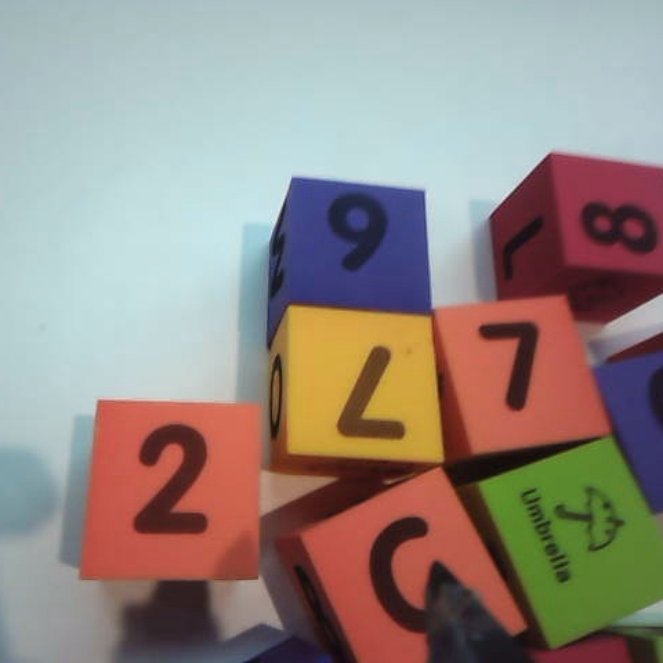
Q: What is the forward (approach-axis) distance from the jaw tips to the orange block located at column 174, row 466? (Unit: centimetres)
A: about 7.7 centimeters
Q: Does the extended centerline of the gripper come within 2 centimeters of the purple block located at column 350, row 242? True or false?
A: false
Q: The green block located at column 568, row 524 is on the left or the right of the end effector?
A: right
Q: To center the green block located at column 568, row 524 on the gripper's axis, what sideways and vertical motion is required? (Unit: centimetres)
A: right: 10.4 centimeters, then down: 6.7 centimeters
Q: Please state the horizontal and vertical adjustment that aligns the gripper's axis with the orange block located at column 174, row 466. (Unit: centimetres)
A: left: 1.6 centimeters, then down: 4.4 centimeters
